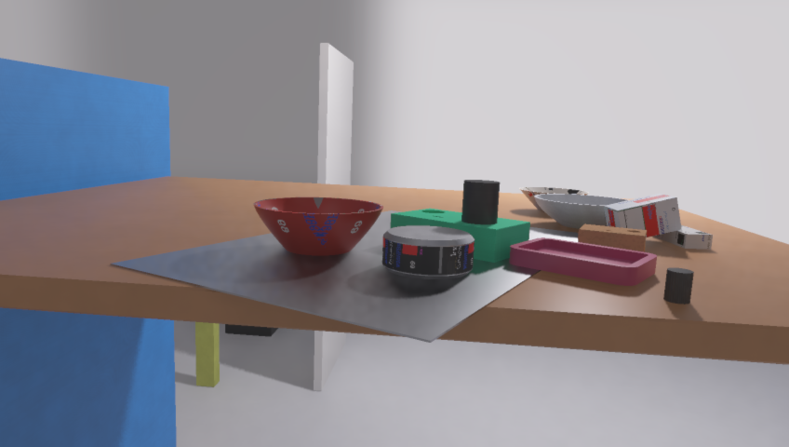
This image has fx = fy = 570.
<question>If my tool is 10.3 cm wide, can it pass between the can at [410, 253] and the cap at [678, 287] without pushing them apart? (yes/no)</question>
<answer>yes</answer>
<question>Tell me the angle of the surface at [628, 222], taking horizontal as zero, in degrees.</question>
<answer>90</answer>
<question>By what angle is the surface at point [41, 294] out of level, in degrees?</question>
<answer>90</answer>
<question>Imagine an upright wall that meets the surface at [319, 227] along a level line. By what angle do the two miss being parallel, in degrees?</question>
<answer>32</answer>
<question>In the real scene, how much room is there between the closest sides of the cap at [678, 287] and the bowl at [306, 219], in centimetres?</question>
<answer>26.9</answer>
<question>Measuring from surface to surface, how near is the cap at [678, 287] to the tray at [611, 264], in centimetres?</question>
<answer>3.3</answer>
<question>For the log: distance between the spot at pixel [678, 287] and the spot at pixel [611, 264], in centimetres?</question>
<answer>6.5</answer>
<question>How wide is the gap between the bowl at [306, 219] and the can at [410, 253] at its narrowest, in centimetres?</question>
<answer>2.9</answer>
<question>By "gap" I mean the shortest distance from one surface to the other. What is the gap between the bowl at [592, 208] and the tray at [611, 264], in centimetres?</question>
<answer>17.4</answer>
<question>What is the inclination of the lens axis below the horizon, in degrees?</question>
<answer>9</answer>
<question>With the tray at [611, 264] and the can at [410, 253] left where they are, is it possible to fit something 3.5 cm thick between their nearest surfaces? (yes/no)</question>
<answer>yes</answer>
